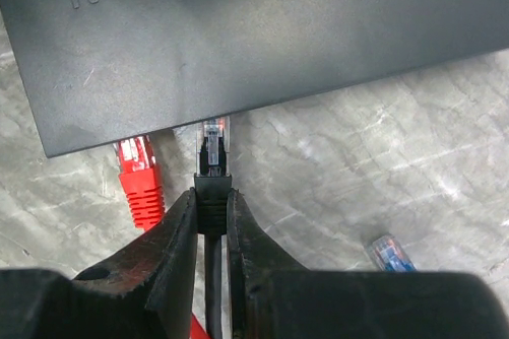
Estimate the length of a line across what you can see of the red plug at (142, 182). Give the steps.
True size ≈ 1.4 cm
Endpoints: (123, 189), (160, 176)
Apparent size = √((160 - 123)² + (189 - 176)²) = 39 px
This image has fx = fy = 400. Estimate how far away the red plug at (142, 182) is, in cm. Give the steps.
Distance = focal length × true size / apparent size = 400 × 1.4 / 39 = 14.4 cm
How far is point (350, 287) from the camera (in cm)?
3.4
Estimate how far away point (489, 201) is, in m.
0.15
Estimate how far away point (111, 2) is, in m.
0.13
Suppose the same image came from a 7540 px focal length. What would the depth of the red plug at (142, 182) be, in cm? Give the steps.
Distance = focal length × true size / apparent size = 7540 × 1.4 / 39 = 270.7 cm
